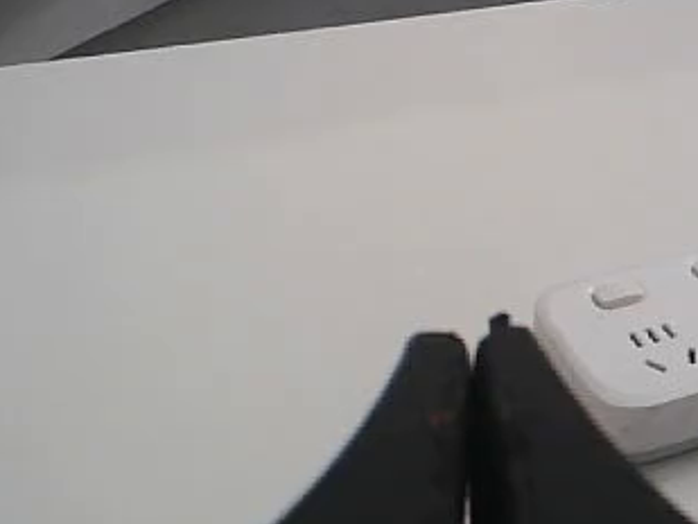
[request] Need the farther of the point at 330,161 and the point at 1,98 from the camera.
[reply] point at 1,98
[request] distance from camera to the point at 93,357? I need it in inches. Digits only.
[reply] 17.2
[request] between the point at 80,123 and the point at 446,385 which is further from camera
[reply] point at 80,123
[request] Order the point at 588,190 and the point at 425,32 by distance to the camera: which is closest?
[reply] point at 588,190
